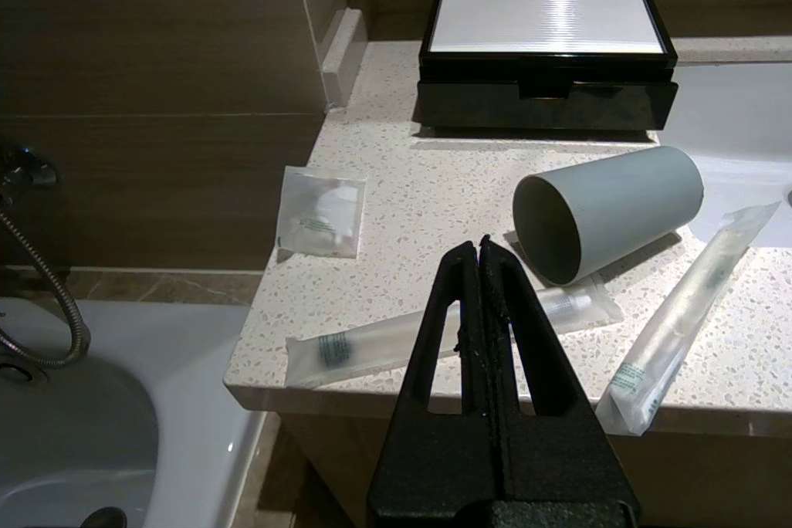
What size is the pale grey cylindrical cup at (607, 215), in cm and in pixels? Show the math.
Actual size ≈ 12.7 cm
Edges: (518, 236), (703, 194)
Apparent size = √((703 - 518)² + (236 - 194)²) = 190 px
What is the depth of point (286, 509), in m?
0.52
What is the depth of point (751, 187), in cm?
59.8
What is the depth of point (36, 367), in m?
0.68
